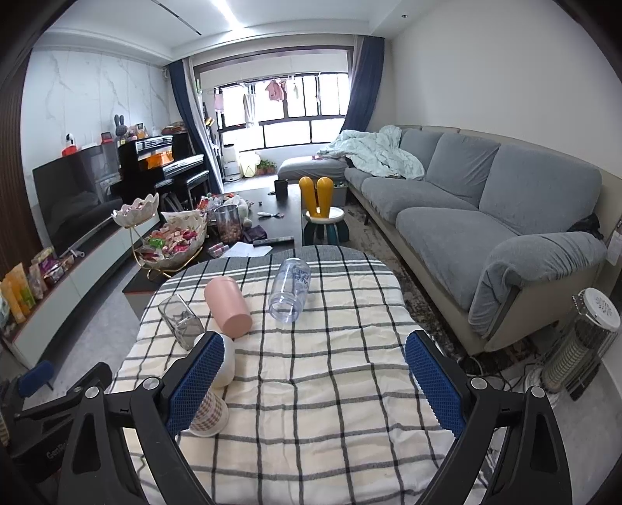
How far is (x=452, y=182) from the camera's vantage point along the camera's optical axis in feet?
4.756

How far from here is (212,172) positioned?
3.002 metres

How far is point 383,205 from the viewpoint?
133.1cm

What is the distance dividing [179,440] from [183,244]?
2.230 ft

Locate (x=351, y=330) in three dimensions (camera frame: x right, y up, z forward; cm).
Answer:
(6.3, -11.0, 40.2)

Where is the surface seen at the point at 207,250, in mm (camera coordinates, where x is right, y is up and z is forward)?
(-418, 65, 874)

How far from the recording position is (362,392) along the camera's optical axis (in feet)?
0.993

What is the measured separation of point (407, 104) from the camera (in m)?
2.420

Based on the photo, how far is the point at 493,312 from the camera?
0.524m

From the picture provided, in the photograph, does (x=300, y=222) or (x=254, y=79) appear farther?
(x=254, y=79)

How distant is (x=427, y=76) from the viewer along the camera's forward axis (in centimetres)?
182.1

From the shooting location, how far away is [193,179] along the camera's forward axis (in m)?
2.469

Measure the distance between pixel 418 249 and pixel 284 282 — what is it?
0.748m

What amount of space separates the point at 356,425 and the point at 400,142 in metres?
2.742

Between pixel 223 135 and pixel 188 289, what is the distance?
4758 mm

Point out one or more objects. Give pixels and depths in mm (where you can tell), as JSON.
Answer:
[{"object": "pink cup", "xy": [228, 307], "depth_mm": 390}, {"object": "small heater", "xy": [583, 342]}, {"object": "grey sofa", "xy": [486, 218], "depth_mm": 1052}, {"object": "plaid cup", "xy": [208, 416], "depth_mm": 239}, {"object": "clear cup", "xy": [290, 295]}, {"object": "white cup", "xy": [228, 361]}]

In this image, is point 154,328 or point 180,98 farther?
point 180,98

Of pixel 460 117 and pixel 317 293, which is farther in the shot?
pixel 460 117
